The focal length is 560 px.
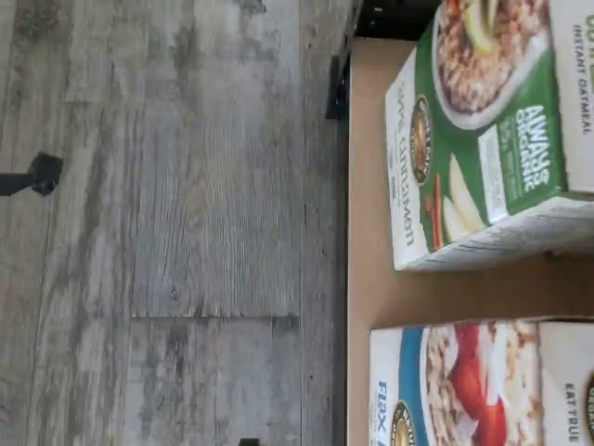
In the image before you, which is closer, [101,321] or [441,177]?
[441,177]

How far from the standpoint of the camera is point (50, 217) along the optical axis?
451 mm

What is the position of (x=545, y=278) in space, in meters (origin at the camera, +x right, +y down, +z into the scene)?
(0.165, 0.031, 0.387)

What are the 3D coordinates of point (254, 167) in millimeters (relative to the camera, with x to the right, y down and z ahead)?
(-42, -55, 471)

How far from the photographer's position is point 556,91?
190mm

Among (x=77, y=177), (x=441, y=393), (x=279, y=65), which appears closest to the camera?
(x=441, y=393)

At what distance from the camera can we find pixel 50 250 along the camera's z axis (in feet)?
1.460

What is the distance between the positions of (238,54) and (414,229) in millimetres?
258

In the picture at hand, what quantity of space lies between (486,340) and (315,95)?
335 mm

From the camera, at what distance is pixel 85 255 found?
446 mm

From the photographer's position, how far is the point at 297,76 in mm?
491

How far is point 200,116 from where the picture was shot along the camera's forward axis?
47.7 centimetres

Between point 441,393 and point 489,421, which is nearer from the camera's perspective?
point 489,421

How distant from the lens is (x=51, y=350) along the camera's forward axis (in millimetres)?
429

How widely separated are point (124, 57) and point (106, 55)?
1.6cm

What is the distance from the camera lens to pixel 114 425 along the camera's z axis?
1.376ft

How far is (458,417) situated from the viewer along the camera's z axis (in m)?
0.222

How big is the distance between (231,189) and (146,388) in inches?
6.69

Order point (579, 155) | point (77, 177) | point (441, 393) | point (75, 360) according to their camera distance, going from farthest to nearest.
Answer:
point (77, 177), point (75, 360), point (441, 393), point (579, 155)

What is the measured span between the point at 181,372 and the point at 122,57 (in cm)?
27.0

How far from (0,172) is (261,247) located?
21.9cm

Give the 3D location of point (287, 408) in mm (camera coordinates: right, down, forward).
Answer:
(-14, 134, 431)

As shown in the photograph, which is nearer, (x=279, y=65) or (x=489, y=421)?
(x=489, y=421)
